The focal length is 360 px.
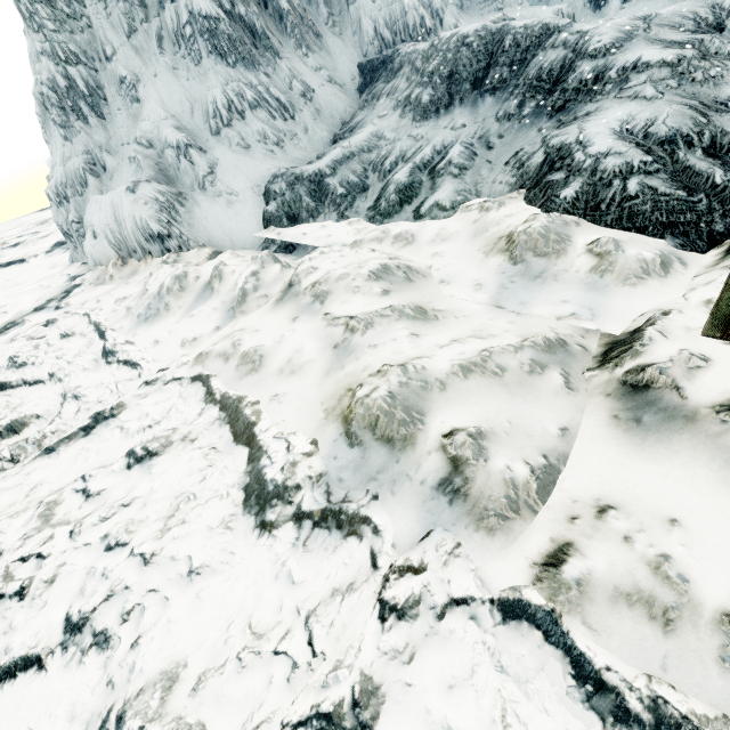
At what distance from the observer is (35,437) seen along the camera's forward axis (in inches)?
271

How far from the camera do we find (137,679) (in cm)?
359

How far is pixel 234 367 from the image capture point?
23.6 ft

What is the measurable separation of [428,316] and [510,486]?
334 centimetres

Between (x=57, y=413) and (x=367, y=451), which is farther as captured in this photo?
(x=57, y=413)

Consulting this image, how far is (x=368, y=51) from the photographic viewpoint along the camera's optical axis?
16.2 meters

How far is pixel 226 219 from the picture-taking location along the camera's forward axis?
12.9 metres

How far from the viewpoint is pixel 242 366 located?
710 cm

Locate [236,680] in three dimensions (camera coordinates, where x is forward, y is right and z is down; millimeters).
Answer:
(3406, -1198, 2943)

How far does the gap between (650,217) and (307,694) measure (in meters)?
9.10

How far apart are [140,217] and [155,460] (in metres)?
9.86

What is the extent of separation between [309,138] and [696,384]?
15.4m

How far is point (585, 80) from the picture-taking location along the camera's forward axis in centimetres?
899

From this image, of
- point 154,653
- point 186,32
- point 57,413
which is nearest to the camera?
point 154,653

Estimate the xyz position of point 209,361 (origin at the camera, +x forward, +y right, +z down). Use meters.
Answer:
(7.57, -3.23, -0.08)

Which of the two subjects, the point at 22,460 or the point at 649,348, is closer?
the point at 649,348

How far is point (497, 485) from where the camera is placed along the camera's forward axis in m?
4.12

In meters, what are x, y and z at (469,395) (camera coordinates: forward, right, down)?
(5.04, 1.44, 0.42)

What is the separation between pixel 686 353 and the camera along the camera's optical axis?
14.7 feet

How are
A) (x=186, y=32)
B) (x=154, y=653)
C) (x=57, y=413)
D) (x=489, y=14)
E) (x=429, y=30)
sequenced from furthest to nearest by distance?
1. (x=489, y=14)
2. (x=429, y=30)
3. (x=186, y=32)
4. (x=57, y=413)
5. (x=154, y=653)

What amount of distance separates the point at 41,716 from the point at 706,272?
10.6 metres

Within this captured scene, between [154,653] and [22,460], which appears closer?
[154,653]

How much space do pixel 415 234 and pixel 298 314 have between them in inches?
150
